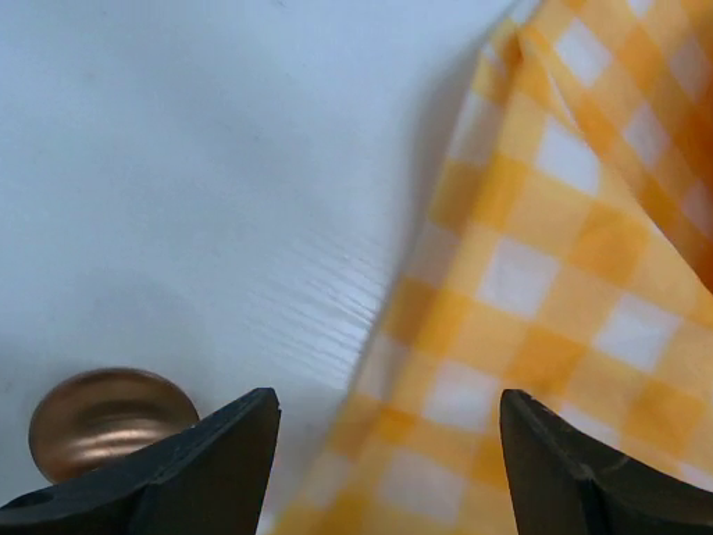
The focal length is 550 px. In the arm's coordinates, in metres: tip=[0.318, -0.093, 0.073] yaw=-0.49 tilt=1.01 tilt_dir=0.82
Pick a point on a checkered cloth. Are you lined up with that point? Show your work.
Checkered cloth: at (634, 256)
Where the gripper would land if lowered vertically: (344, 395)
Gap right in the image ≈ 0.104 m
Gap up in the image ≈ 0.052 m
Image right, in the arm's axes = (cos(yaw), sin(yaw)) = (cos(-0.49), sin(-0.49)) = (0.882, -0.471)
Image up, in the arm's axes = (-sin(yaw), cos(yaw)) = (0.471, 0.882)
Move = gap right * image right + gap up * image up = 0.104 * (0.882, -0.471) + 0.052 * (0.471, 0.882) = (0.116, -0.003) m
Goal = tip + move = (0.318, -0.093) + (0.116, -0.003) = (0.434, -0.096) m
Distance to move = sqrt(0.116^2 + (-0.003)^2) = 0.116 m
Lined up (within 0.02 m)? 0.116 >= 0.02, so no
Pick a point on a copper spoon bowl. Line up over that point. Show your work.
Copper spoon bowl: at (106, 413)
Where the gripper would land if lowered vertically: (344, 395)
Gap right in the image ≈ -0.076 m
Gap up in the image ≈ -0.004 m
Image right, in the arm's axes = (cos(yaw), sin(yaw)) = (cos(-0.49), sin(-0.49)) = (0.882, -0.471)
Image up, in the arm's axes = (-sin(yaw), cos(yaw)) = (0.471, 0.882)
Move = gap right * image right + gap up * image up = -0.076 * (0.882, -0.471) + (-0.004) * (0.471, 0.882) = (-0.069, 0.032) m
Goal = tip + move = (0.318, -0.093) + (-0.069, 0.032) = (0.249, -0.061) m
Distance to move = sqrt((-0.069)^2 + 0.032^2) = 0.076 m
Lined up before the move (within 0.02 m)? 0.076 >= 0.02, so no
